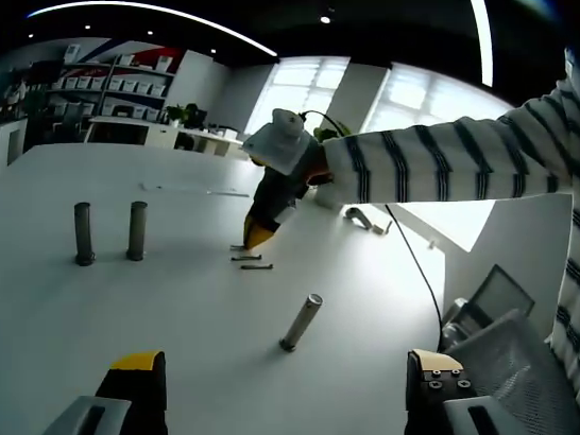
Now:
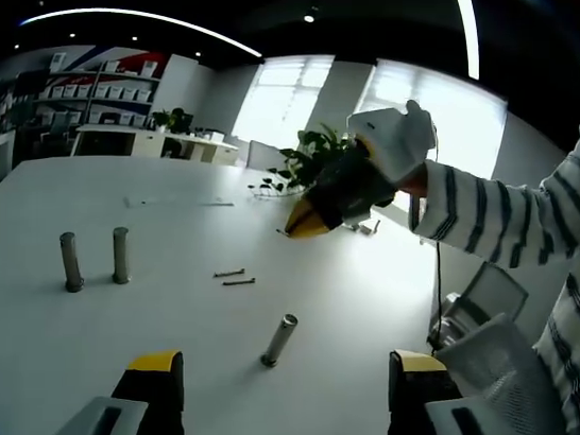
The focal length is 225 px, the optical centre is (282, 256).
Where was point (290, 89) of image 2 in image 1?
[304, 90]
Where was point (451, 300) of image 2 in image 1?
[459, 305]
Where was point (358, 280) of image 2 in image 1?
[372, 275]
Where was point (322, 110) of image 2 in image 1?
[336, 111]
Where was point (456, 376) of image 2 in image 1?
[471, 374]
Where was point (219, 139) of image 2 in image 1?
[232, 136]
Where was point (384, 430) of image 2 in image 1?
[400, 428]
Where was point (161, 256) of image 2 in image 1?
[177, 237]
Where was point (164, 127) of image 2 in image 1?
[177, 122]
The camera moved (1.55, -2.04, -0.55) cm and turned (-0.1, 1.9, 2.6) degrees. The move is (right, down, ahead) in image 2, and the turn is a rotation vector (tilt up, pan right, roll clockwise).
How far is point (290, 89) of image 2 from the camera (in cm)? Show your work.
Same point in image 1: (304, 90)
Lens distortion: too large to triangulate
Estimated depth ≈ 293.3 cm
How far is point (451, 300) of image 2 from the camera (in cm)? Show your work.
Same point in image 1: (459, 305)
Lens distortion: too large to triangulate
Estimated depth ≈ 97.0 cm
